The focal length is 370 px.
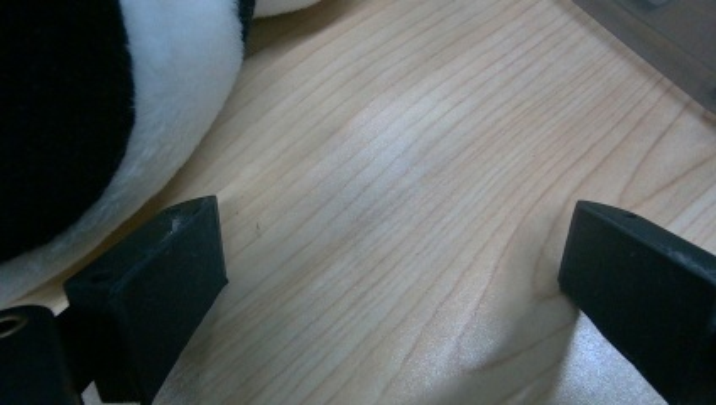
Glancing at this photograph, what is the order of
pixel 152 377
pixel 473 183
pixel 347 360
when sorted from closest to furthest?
pixel 152 377
pixel 347 360
pixel 473 183

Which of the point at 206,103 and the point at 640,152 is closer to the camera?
the point at 206,103

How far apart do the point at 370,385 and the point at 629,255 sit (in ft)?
0.20

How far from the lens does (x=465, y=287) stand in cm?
9.6

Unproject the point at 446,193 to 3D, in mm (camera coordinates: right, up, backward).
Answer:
(26, 3, -108)

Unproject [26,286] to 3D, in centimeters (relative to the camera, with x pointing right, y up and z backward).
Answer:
(-6.5, -1.6, -7.1)

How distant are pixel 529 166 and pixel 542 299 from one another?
41mm

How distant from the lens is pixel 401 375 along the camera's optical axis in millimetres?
87

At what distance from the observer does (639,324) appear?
6.8cm

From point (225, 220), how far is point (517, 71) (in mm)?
110

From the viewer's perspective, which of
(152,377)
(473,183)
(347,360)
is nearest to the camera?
(152,377)

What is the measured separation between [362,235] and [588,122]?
85 mm

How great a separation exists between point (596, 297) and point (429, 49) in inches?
3.83

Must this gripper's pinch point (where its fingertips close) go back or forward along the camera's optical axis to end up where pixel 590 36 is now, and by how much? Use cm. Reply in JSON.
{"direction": "forward", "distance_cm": 2.3}

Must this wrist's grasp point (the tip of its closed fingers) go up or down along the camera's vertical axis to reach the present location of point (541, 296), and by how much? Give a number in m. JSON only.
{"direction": "down", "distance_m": 0.017}

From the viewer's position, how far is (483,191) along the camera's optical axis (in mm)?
108

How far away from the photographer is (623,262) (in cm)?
7.0

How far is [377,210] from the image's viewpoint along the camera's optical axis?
0.11 metres

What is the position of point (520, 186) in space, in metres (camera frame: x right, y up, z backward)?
(0.049, 0.005, -0.109)

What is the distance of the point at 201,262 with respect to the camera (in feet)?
0.25

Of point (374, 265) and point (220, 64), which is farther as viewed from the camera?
point (374, 265)

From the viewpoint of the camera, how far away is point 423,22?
13.9 cm

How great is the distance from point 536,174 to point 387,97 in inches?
2.10

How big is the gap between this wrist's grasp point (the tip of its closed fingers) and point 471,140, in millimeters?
38

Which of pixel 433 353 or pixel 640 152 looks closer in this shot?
pixel 433 353

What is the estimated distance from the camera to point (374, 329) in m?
0.09

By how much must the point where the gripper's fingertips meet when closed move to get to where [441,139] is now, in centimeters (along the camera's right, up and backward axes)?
(1.7, 2.8, -0.3)
